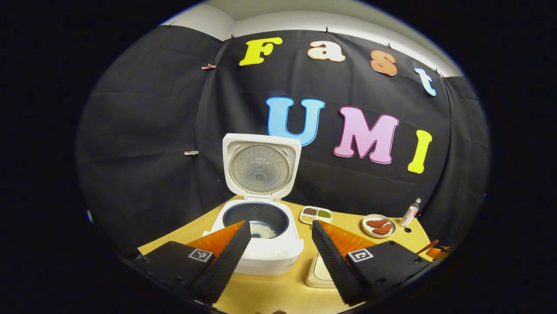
**Question:** What's the distance between the white rice cooker at column 261, row 244 and point column 339, row 91? Use a full sentence.
**Answer:** Going straight from the white rice cooker at column 261, row 244 to point column 339, row 91 covers 0.756 m.

**Question:** What's the distance between point column 316, row 213 and point column 307, row 69? Use a full sentence.
**Answer:** Going straight from point column 316, row 213 to point column 307, row 69 covers 0.851 m.

**Question:** What's the distance between point column 295, row 215 and point column 320, row 128? Use a full sentence.
**Answer:** Going straight from point column 295, row 215 to point column 320, row 128 covers 0.497 m.

**Question:** What's the distance between point column 264, row 59 and point column 377, row 238? Use a full sentence.
**Answer:** Going straight from point column 264, row 59 to point column 377, row 238 covers 1.247 m.

**Question:** Depth reading at the white rice cooker at column 261, row 244? Use a full sentence.
**Answer:** The camera is separated from the white rice cooker at column 261, row 244 by 0.226 m.

